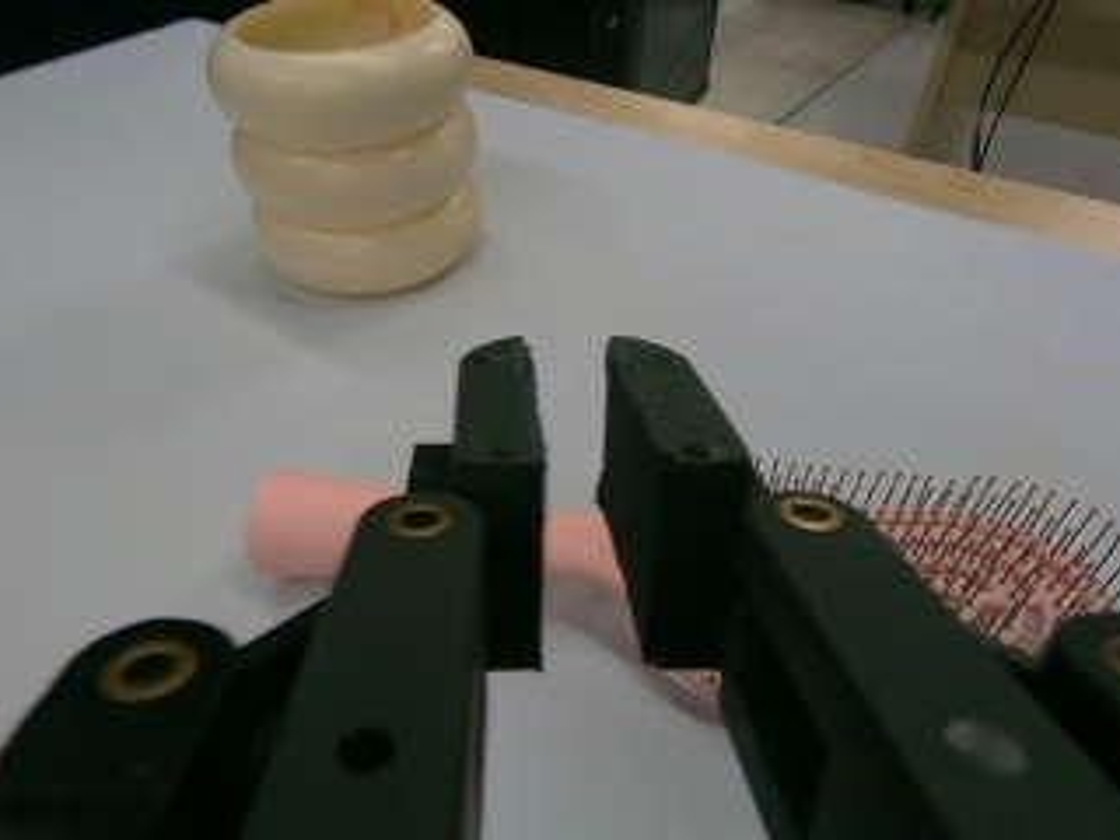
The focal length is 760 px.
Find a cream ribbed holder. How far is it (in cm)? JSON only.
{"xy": [337, 71], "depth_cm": 26.2}
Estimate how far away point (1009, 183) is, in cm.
42.9
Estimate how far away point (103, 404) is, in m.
0.282
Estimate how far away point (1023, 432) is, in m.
0.258
